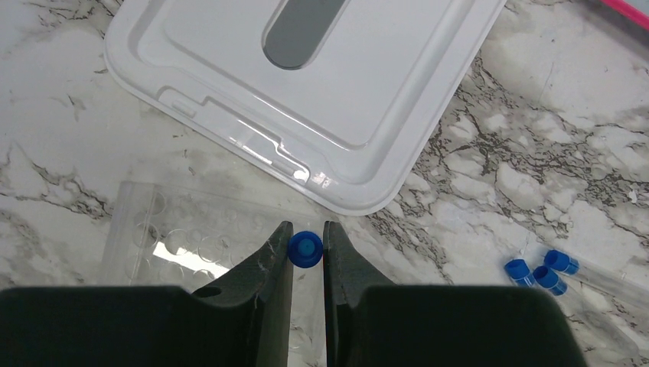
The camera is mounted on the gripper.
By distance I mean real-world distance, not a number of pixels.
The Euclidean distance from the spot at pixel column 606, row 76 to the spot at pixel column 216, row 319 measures 305 mm.
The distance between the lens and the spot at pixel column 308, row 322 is 221 mm.
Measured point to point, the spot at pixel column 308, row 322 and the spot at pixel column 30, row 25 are 273 mm apart.
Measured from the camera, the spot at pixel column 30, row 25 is 220 mm away.
